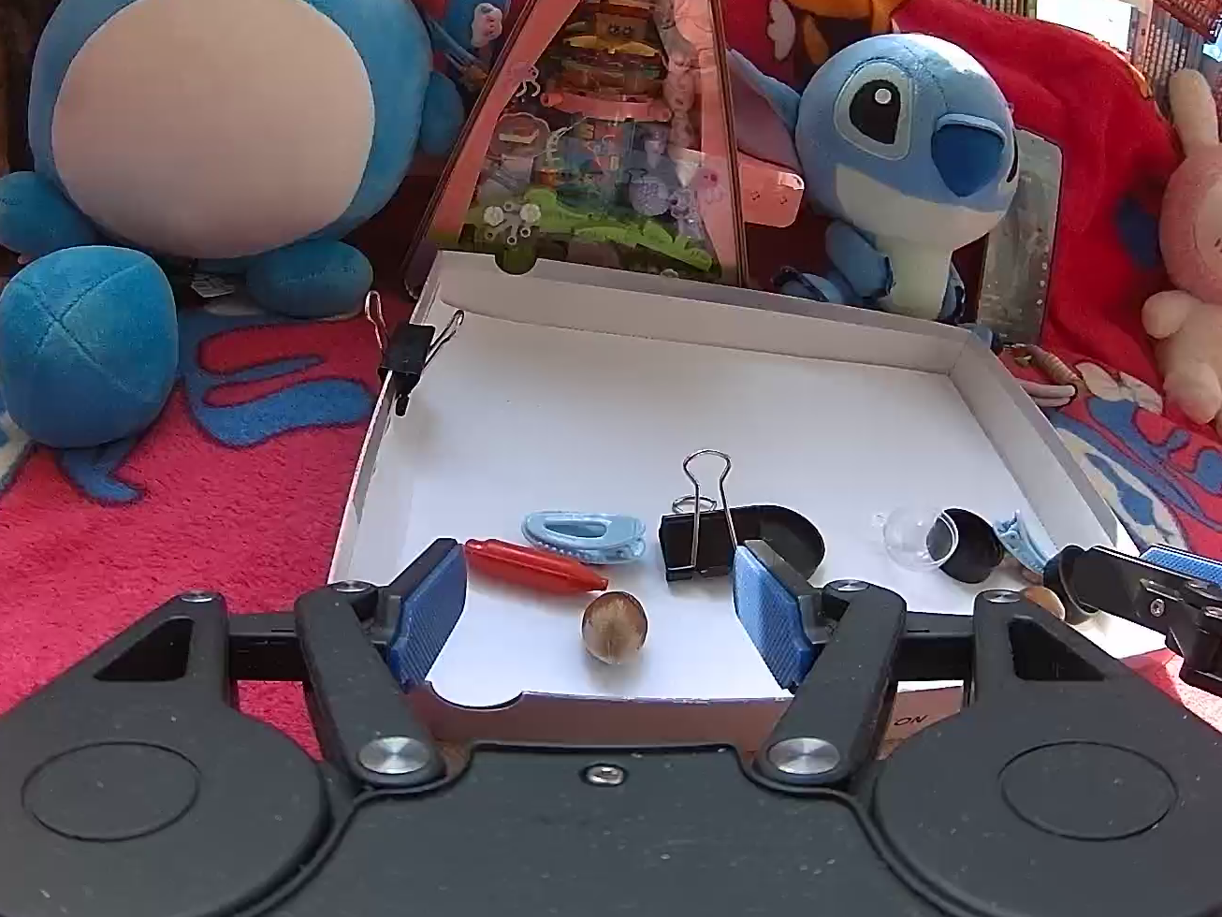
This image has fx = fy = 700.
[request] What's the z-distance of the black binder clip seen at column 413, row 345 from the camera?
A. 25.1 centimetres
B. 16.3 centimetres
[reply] A. 25.1 centimetres
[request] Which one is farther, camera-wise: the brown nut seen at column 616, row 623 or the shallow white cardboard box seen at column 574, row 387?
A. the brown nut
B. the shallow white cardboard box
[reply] B. the shallow white cardboard box
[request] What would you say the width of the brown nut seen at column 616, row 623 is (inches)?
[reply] 0.7 inches.
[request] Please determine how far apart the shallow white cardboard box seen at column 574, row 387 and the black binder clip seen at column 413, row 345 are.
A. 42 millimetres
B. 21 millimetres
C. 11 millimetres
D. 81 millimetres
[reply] D. 81 millimetres
